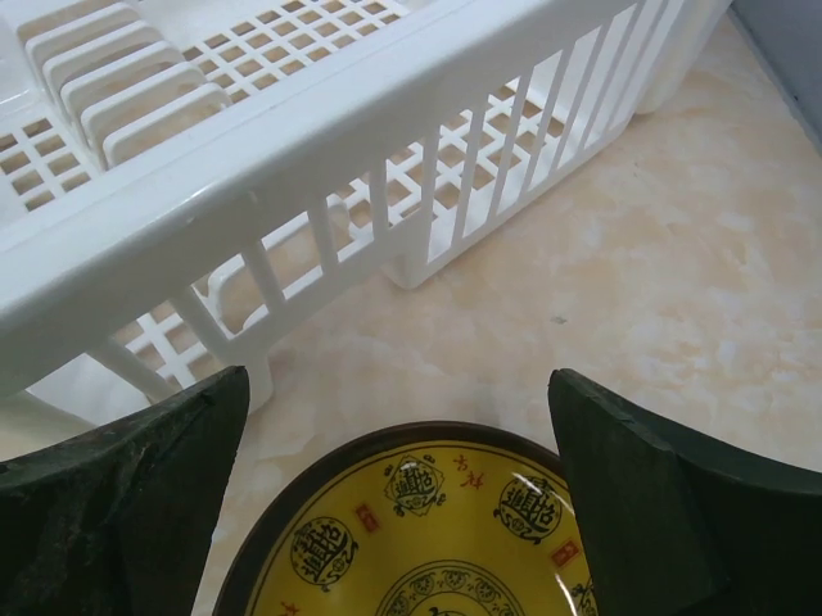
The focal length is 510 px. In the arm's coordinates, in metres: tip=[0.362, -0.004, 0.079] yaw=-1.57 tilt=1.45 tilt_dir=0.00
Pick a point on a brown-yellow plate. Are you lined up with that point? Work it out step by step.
Brown-yellow plate: pixel (432, 519)
Spot straight below the gripper: (403, 438)
Gap right in the image: about 0.010 m
Gap up in the image: about -0.027 m
Image right, in the arm's axes = (cos(yaw), sin(yaw)) = (cos(-1.57), sin(-1.57)) = (0.001, -1.000)
Image up, in the arm's axes = (-sin(yaw), cos(yaw)) = (1.000, 0.001)
Move = gap right * image right + gap up * image up = 0.010 * (0.001, -1.000) + (-0.027) * (1.000, 0.001) = (-0.027, -0.010) m
Goal = tip + move = (0.362, -0.004) + (-0.027, -0.010) = (0.335, -0.014) m
Length of the move = sqrt((-0.027)^2 + (-0.010)^2) = 0.029 m
Lined up (within 0.02 m)? 0.029 >= 0.02, so no
